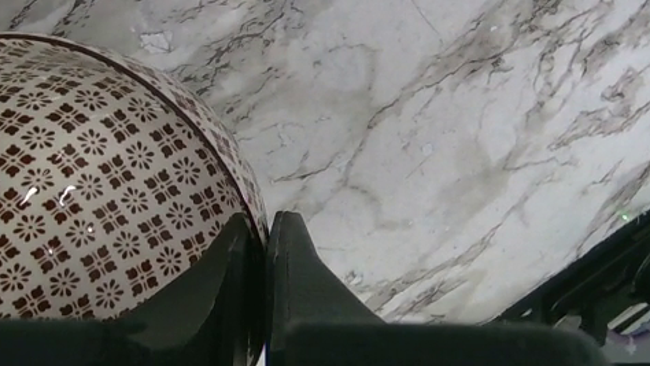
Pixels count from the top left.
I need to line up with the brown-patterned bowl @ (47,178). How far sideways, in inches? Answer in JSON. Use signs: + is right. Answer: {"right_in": -2.8}
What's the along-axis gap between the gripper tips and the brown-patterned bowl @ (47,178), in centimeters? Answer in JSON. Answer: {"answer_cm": 2.3}
